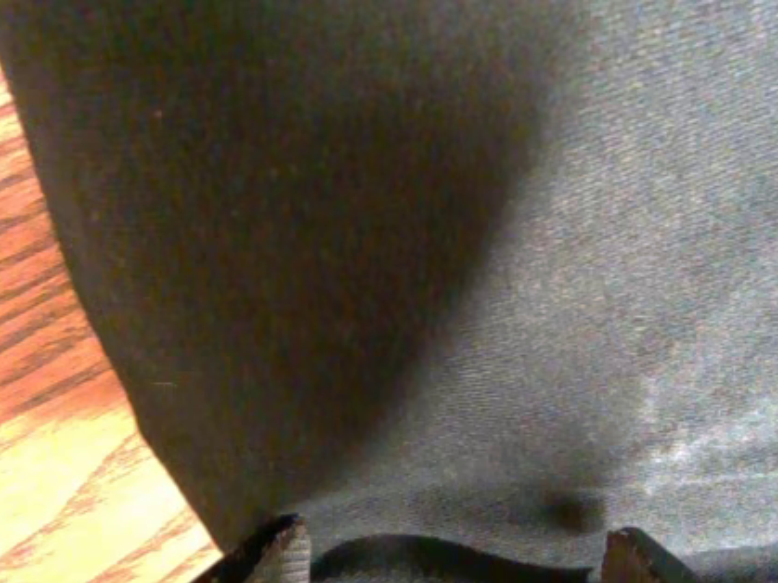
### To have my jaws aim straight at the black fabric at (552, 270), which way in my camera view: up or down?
up

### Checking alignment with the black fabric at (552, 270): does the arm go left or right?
right

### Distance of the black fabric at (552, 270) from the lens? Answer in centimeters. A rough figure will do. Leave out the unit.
10

